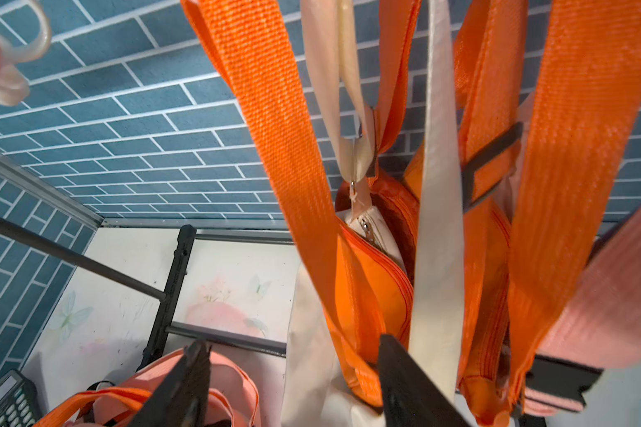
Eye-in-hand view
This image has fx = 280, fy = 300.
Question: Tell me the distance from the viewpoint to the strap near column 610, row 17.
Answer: Looks like 8.5 centimetres.

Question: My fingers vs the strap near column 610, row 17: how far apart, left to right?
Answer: 9.8 centimetres to the right, approximately.

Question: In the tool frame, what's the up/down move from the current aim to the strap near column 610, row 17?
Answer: Just 9.4 centimetres up.

